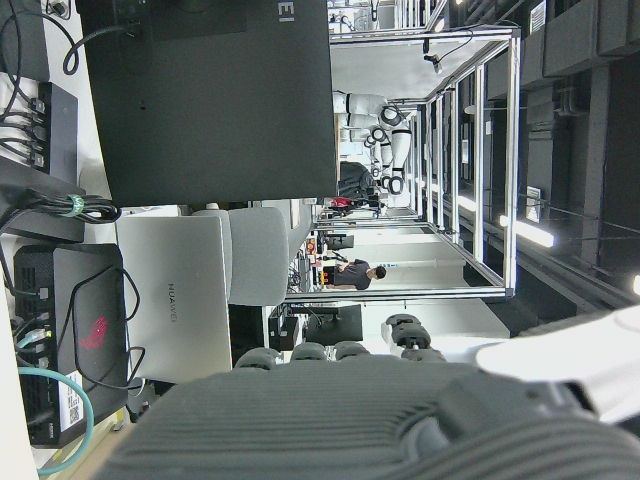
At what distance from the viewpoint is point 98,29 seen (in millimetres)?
629

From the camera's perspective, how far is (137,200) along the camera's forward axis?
707mm

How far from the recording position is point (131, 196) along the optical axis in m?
0.70

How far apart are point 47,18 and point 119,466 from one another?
729 mm

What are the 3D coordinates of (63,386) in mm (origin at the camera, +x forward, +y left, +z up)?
(598, 333, -185)

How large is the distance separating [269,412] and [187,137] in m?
0.63

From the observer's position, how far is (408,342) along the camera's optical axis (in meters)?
0.22

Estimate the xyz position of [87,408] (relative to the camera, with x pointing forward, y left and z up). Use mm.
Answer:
(608, 307, -217)

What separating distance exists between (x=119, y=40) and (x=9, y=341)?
16.33 inches

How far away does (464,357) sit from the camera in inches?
7.41

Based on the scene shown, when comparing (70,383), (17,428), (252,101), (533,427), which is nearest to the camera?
(533,427)

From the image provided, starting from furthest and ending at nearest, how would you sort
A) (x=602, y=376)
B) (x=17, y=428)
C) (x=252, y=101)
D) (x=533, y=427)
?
(x=252, y=101)
(x=17, y=428)
(x=602, y=376)
(x=533, y=427)

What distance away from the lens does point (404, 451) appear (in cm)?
7.5

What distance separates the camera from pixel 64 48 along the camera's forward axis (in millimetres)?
665

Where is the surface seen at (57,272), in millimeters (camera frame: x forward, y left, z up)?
(602, 343, -38)

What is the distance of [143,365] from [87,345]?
188mm

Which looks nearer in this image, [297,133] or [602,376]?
[602,376]

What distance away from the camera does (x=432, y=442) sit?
80 millimetres

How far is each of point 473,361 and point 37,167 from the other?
64.1 centimetres

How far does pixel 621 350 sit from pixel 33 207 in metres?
0.60

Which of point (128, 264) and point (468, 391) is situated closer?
point (468, 391)

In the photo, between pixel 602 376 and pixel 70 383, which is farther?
pixel 70 383

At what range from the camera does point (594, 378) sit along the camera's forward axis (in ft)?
0.57
